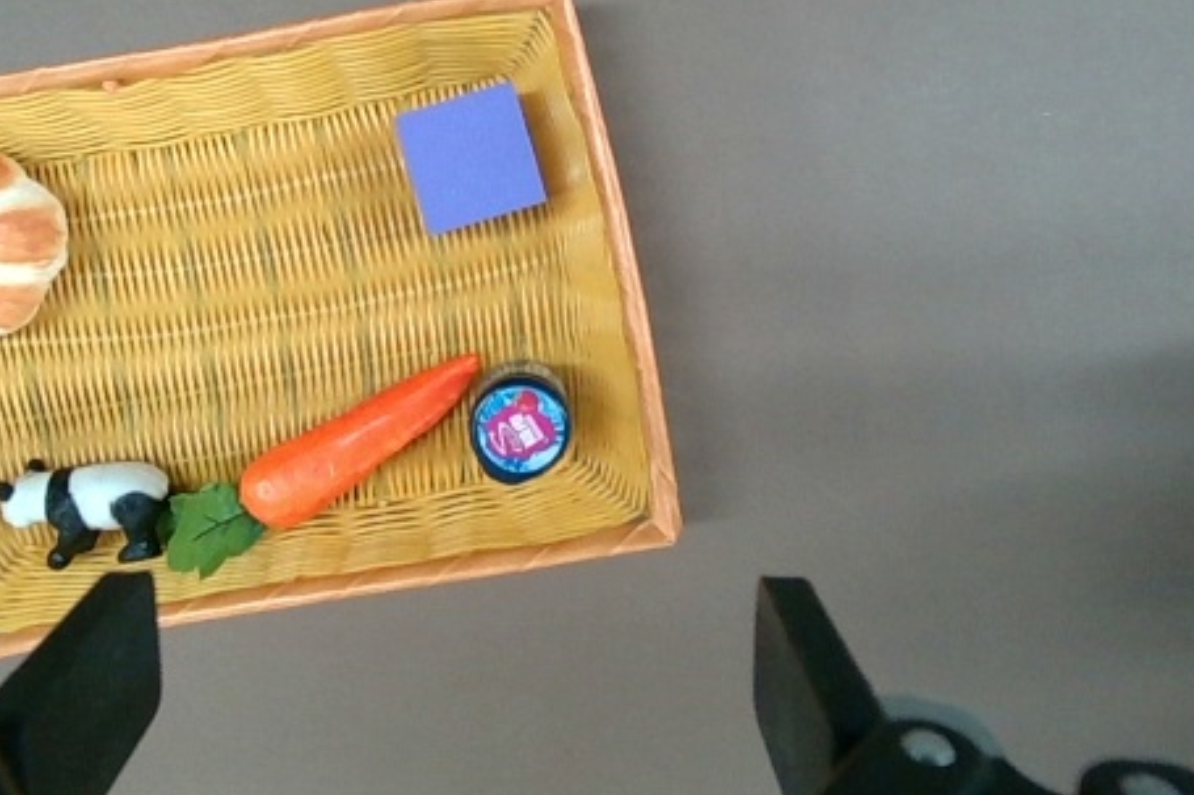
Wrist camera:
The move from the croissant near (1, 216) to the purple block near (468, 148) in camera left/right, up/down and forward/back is 234 millimeters right, 32 millimeters up and 15 millimeters back.
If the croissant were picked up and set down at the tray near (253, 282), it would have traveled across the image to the right.
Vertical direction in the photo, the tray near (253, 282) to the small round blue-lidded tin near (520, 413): down.
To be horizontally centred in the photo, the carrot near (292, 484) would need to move right.
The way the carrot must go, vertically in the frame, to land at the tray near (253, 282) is up.
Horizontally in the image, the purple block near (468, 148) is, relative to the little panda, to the right.
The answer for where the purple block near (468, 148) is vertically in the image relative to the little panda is up.
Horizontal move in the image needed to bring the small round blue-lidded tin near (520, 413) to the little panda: left.
